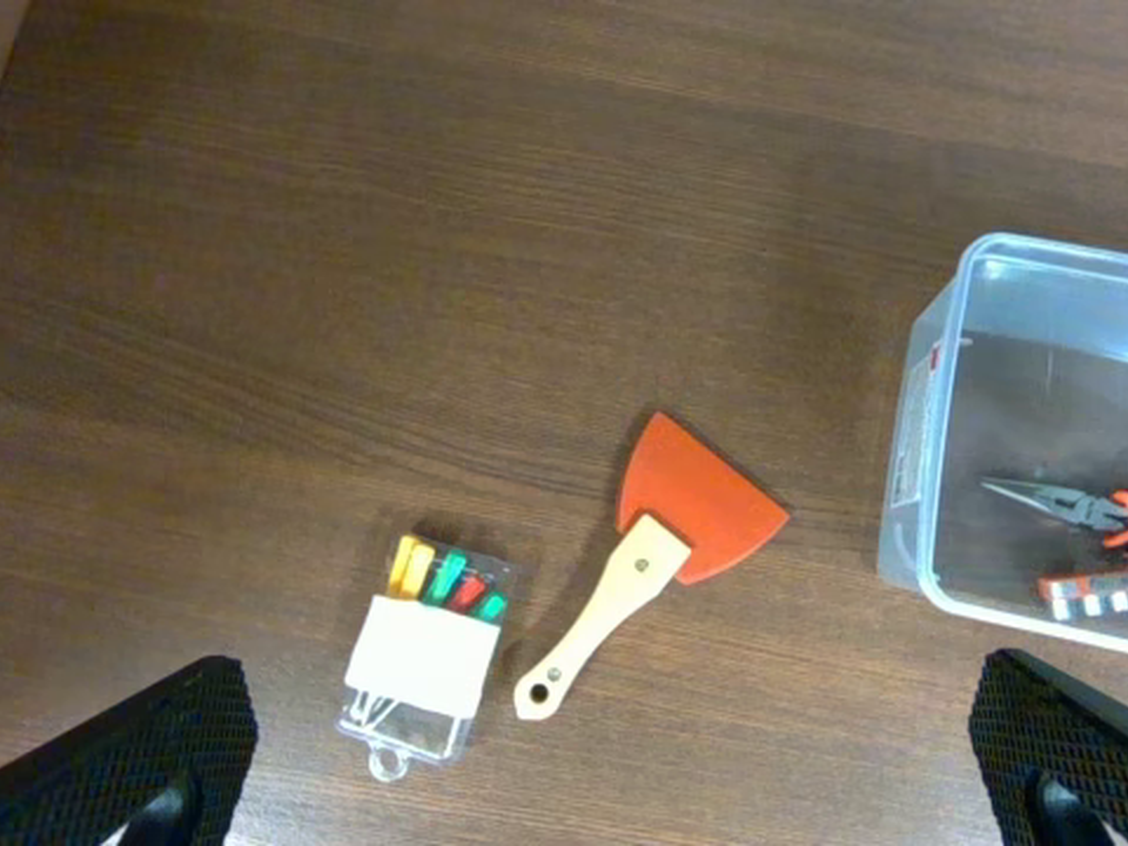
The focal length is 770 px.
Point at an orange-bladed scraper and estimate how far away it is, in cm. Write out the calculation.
Location: (696, 518)
Edges: (520, 718), (724, 463)
Apparent span = sqrt((724 - 520)**2 + (718 - 463)**2) = 327 px
Physical span ~ 18.0 cm
Distance = focal length * physical span / apparent span = 770 * 18.0 / 327 = 42.4 cm
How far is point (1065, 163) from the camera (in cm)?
48.5
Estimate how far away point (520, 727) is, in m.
0.422
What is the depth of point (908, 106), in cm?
49.4
